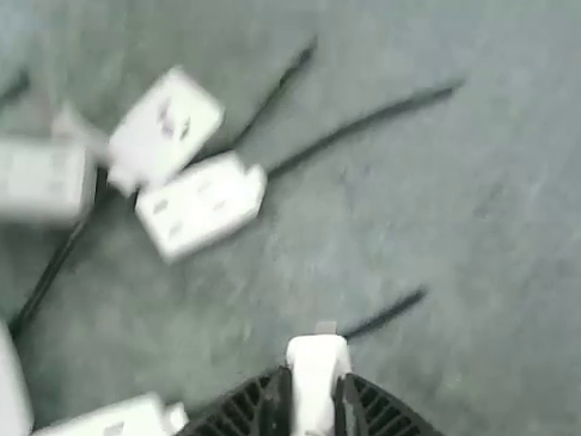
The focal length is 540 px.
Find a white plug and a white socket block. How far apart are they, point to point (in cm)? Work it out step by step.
White plug: pixel (319, 356), depth ≈ 13.2 cm
White socket block: pixel (17, 179), depth ≈ 22.4 cm
Difference in the image plane ≈ 14.3 cm
Depth difference = 22.4 − 13.2 = 9.2 cm
Straight-line distance = √(difference in the image plane² + depth difference²) = √(14.3² + 9.2²) = 17.0 cm
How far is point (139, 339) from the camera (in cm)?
23.7
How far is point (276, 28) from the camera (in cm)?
29.0
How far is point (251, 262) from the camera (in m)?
0.26
